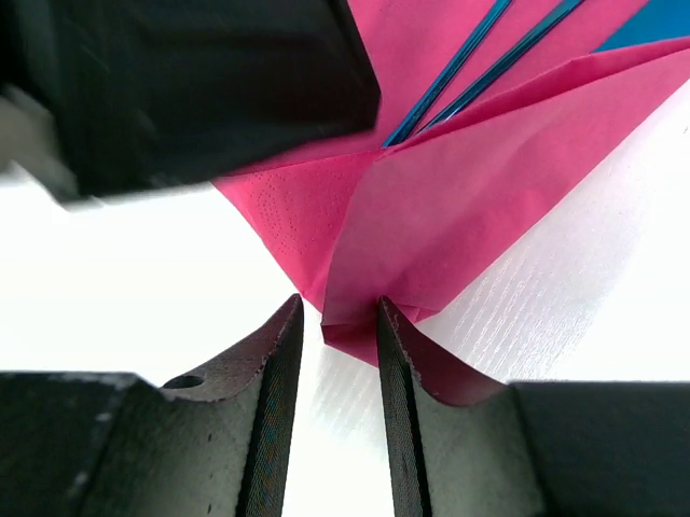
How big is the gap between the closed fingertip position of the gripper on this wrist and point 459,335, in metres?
0.05

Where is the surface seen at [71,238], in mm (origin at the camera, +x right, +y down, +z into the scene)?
(-145, -10, 220)

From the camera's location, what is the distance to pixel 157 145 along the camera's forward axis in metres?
0.07

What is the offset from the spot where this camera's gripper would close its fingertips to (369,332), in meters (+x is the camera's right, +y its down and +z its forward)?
(0.011, 0.010, 0.010)

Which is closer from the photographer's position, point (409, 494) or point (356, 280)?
point (409, 494)

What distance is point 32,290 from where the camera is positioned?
8.96 inches

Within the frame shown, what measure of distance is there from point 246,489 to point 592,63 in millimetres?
144

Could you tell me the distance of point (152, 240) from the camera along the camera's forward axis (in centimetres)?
20.3

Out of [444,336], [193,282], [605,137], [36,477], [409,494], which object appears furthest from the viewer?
[193,282]

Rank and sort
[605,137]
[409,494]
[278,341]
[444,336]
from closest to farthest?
[409,494]
[278,341]
[605,137]
[444,336]

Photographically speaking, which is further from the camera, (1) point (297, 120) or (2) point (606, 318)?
(2) point (606, 318)

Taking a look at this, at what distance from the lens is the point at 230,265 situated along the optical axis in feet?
0.62

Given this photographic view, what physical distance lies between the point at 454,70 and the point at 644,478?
0.522 feet

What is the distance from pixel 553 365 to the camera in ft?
0.48

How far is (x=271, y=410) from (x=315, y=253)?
93 mm

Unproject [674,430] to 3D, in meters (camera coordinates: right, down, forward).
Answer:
(0.025, 0.013, 0.031)

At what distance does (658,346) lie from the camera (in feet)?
0.45

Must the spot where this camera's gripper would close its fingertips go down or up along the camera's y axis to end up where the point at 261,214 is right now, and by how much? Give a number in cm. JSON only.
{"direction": "up", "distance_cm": 3.5}

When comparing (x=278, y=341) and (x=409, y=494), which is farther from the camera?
(x=278, y=341)

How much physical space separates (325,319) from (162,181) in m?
0.10

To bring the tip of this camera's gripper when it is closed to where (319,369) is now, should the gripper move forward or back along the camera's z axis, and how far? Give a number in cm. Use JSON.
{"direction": "forward", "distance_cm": 2.5}

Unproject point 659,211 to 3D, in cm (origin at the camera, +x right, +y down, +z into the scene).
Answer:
(10.4, -1.5, 13.9)

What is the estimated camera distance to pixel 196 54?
7.0 cm

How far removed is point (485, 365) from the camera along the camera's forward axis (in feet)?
0.51

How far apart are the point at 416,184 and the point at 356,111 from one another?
0.099 feet

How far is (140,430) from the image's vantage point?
38 millimetres

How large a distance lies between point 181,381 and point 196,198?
13.6 cm
